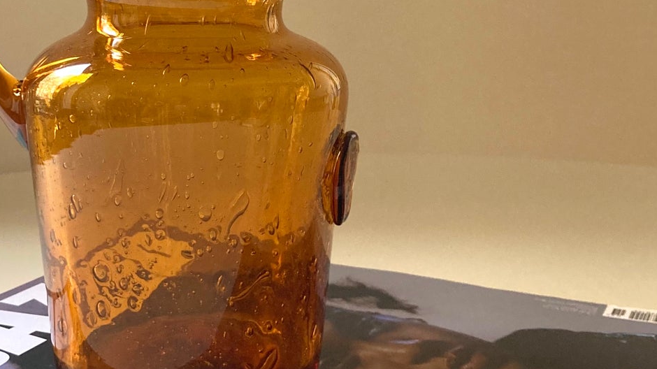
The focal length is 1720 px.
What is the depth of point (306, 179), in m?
0.577
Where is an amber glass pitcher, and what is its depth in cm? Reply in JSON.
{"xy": [172, 132], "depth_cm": 55.6}
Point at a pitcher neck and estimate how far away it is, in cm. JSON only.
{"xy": [179, 18], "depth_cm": 57.8}
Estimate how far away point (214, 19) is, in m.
0.579
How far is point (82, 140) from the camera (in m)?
0.565
